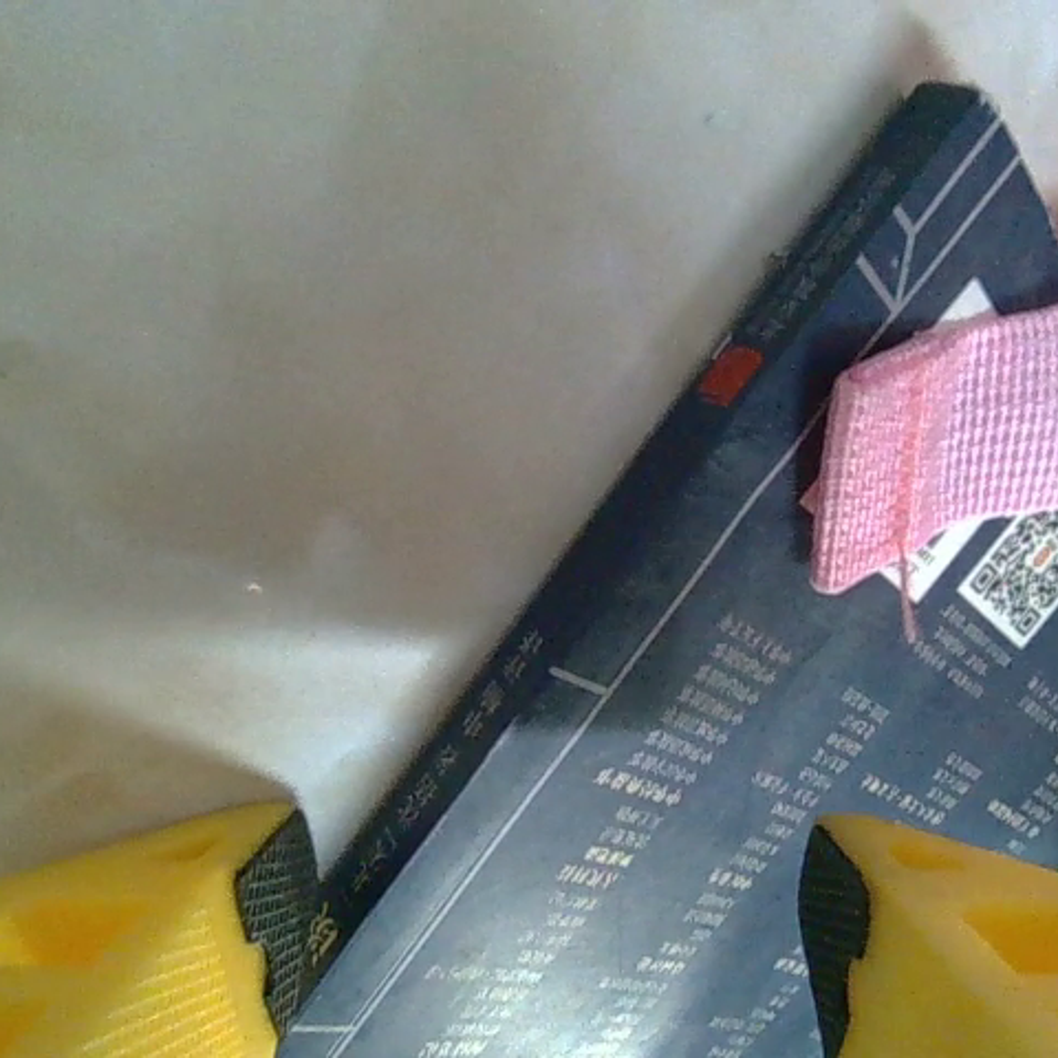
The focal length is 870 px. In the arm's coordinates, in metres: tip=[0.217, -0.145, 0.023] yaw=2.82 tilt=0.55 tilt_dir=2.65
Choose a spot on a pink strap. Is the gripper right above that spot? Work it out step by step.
Pink strap: at (1026, 419)
Where the gripper would land: (538, 829)
Gap right in the image ≈ 0.062 m
Gap up in the image ≈ 0.038 m
Image right, in the arm's axes = (cos(yaw), sin(yaw)) = (cos(2.82), sin(2.82)) = (-0.949, 0.316)
Image up, in the arm's axes = (-sin(yaw), cos(yaw)) = (-0.316, -0.949)
Move = gap right * image right + gap up * image up = 0.062 * (-0.949, 0.316) + 0.038 * (-0.316, -0.949) = (-0.071, -0.016) m
Target = tip + move = (0.217, -0.145) + (-0.071, -0.016) = (0.146, -0.161) m
Distance to move = sqrt((-0.071)^2 + (-0.016)^2) = 0.073 m
Lined up (within 0.02 m)? 0.073 >= 0.02, so no
